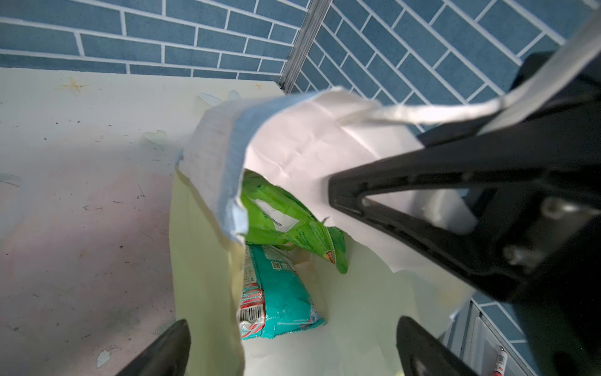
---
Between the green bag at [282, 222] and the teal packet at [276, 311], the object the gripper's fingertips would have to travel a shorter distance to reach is the green bag.
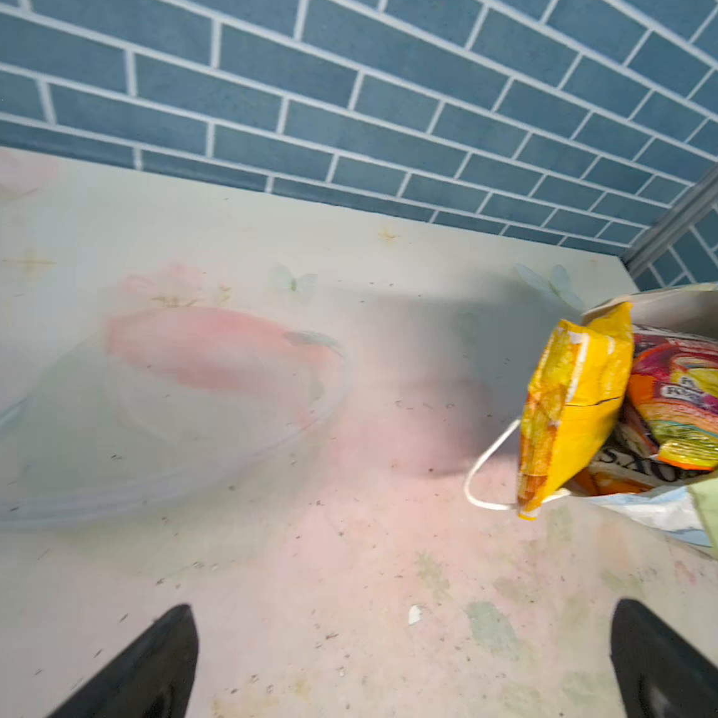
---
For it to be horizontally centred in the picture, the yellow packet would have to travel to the left.
